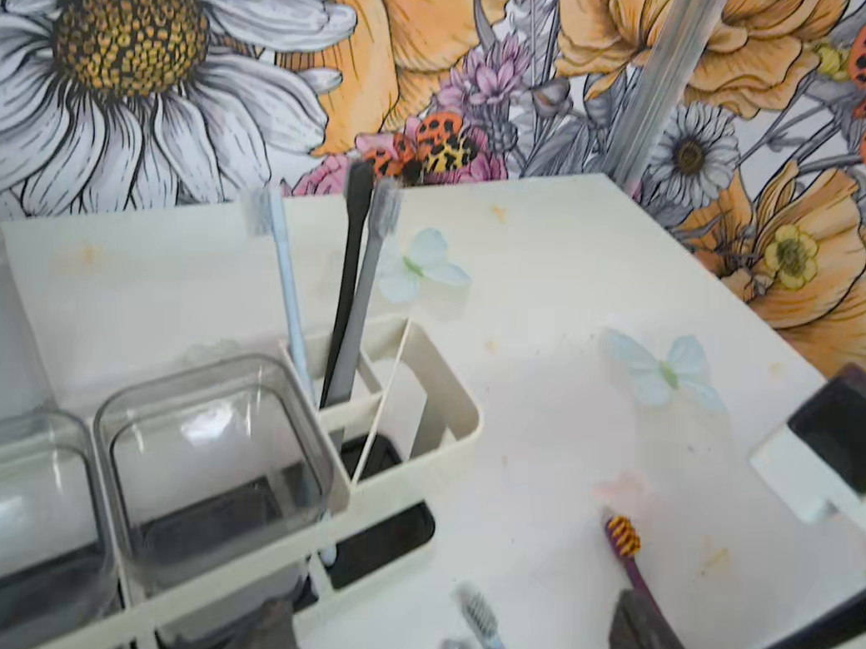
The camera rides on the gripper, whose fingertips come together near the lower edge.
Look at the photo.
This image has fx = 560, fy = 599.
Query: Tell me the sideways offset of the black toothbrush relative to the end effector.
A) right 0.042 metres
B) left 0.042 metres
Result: B
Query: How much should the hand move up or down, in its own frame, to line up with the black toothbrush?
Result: Up 0.019 metres
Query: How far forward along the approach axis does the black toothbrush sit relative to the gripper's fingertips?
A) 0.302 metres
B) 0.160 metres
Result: B
